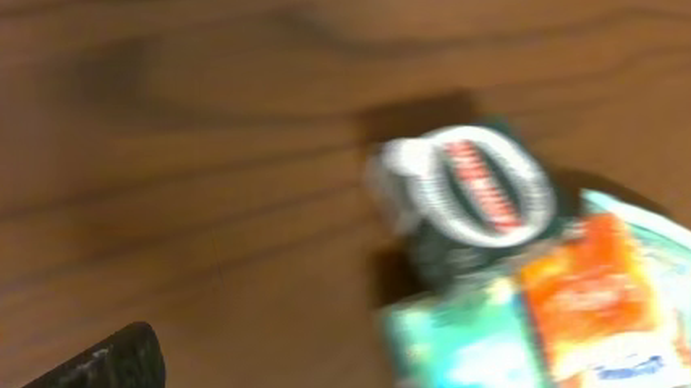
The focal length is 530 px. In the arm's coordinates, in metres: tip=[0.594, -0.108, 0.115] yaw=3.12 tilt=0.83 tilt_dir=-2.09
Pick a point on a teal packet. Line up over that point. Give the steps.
Teal packet: pixel (473, 385)
Where the gripper would land: (266, 334)
Offset right in the picture ≈ 0.073 m
Offset up in the picture ≈ -0.017 m
Picture right, in the arm's axes = (cos(yaw), sin(yaw)) = (cos(3.12), sin(3.12)) = (-1.000, 0.022)
Picture up, in the arm's axes = (-sin(yaw), cos(yaw)) = (-0.022, -1.000)
Move = offset right · picture right + offset up · picture up = 0.073 · (-1.000, 0.022) + (-0.017) · (-0.022, -1.000) = (-0.073, 0.019) m
Target = tip + move = (0.594, -0.108) + (-0.073, 0.019) = (0.521, -0.089) m
Distance to move = √((-0.073)² + 0.019²) = 0.075 m
Lined up before the move (within 0.02 m)? 0.075 ≥ 0.02, so no
